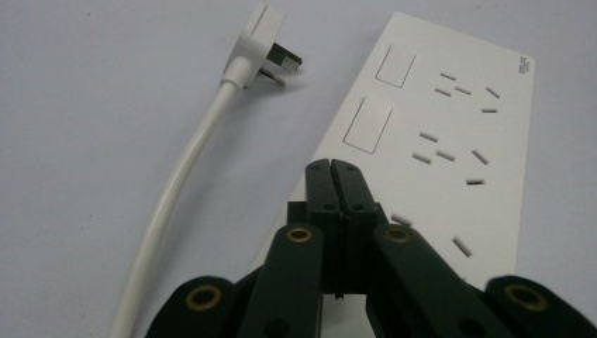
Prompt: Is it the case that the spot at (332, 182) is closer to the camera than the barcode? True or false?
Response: I don't see any barcode in this image.

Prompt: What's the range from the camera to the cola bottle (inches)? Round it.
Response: I'd need a view that shows the cola bottle, and this one doesn't.

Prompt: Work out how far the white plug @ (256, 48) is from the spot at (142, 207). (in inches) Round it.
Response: It's about 4 inches.

